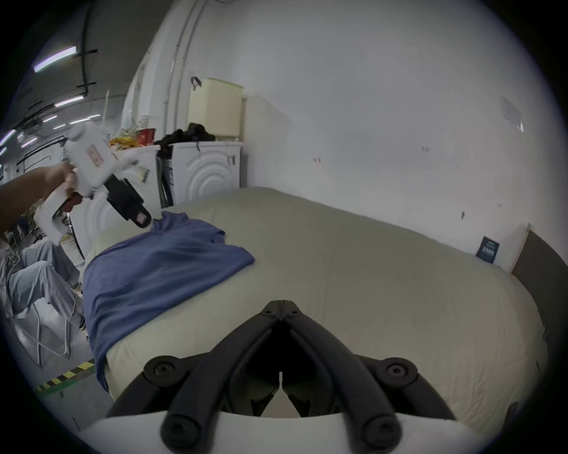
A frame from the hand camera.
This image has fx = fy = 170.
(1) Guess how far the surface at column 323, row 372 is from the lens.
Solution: 1.8 in
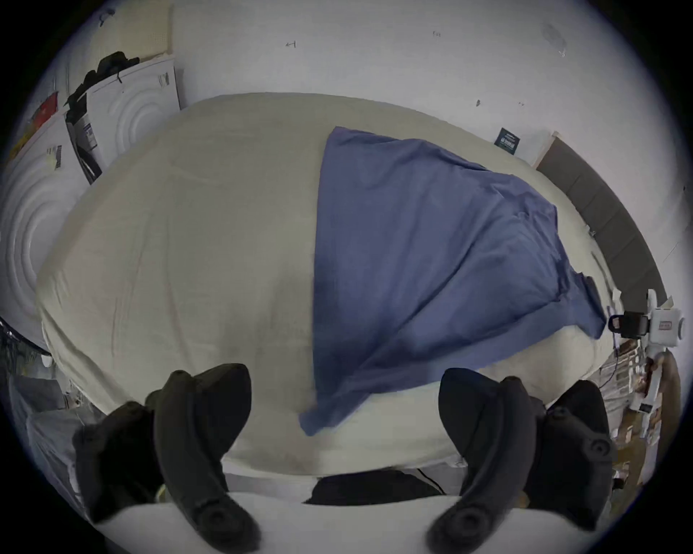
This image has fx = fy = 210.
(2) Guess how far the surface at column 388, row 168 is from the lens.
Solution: 12.0 in
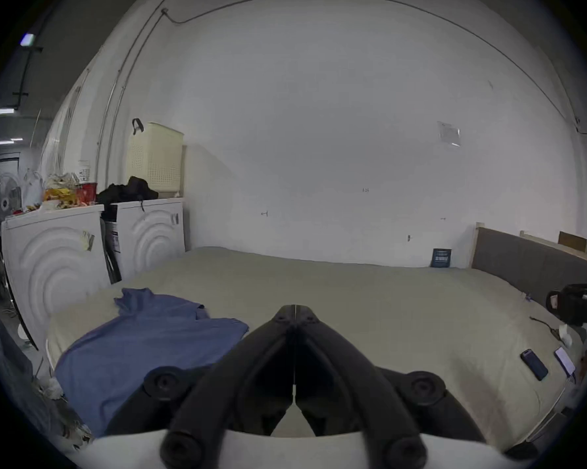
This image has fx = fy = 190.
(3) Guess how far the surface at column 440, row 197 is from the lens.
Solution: 39.5 in
